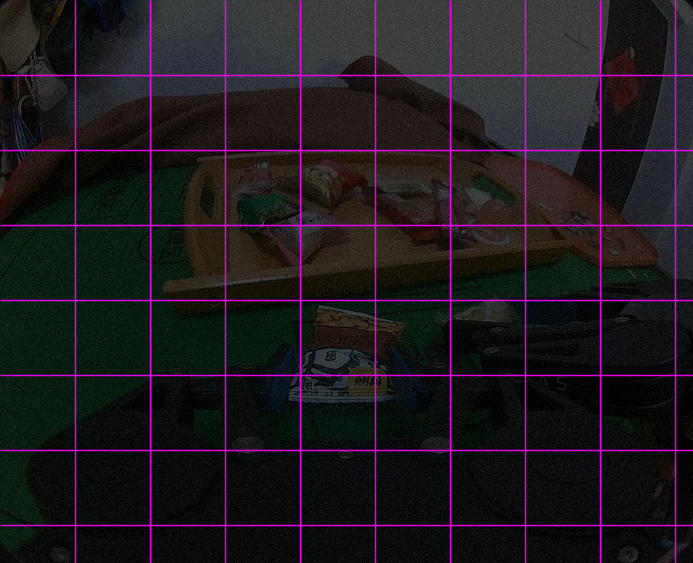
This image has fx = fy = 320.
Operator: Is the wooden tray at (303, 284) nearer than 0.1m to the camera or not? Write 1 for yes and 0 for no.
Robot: 0
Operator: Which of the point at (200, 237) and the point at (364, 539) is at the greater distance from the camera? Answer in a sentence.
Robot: Between the point at (200, 237) and the point at (364, 539), the object deeper in the scene is the point at (200, 237).
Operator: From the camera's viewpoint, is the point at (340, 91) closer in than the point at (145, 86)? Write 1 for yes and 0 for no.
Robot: 1
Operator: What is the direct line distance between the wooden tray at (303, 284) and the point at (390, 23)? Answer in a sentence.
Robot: distance from the wooden tray at (303, 284) to the point at (390, 23) is roughly 0.943m
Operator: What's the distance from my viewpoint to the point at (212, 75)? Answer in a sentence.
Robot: Looking through the camera, the point at (212, 75) is about 0.748m away.
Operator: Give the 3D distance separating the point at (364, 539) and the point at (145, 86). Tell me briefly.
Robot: Straight-line distance, the point at (364, 539) to the point at (145, 86): 1.078m.
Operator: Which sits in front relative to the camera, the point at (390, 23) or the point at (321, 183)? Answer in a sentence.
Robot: Of the two, the point at (390, 23) and the point at (321, 183), the one nearest the camera is the point at (321, 183).
